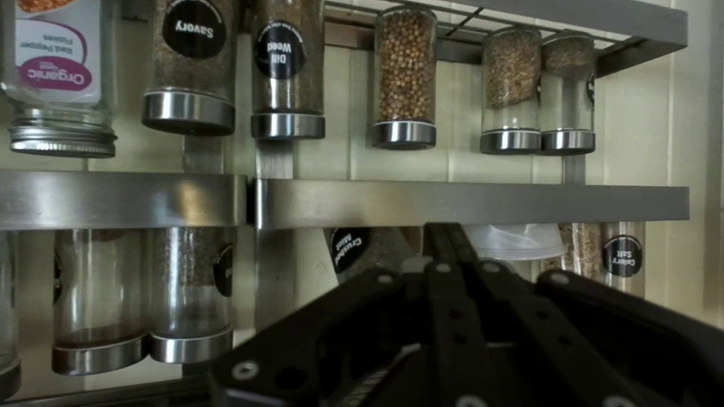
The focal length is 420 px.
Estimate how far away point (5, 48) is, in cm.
17.9
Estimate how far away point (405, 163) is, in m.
0.32
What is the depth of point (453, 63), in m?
0.33
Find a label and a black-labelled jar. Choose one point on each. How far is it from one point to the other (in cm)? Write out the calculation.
Label: pixel (280, 52), depth ≈ 22.7 cm
Black-labelled jar: pixel (287, 20), depth ≈ 22.5 cm
Difference in the image plane ≈ 1.8 cm
Depth difference = 22.7 - 22.5 = 0.2 cm
Distance = √(difference in the image plane² + depth difference²) = √(1.8² + 0.2²) = 1.8 cm
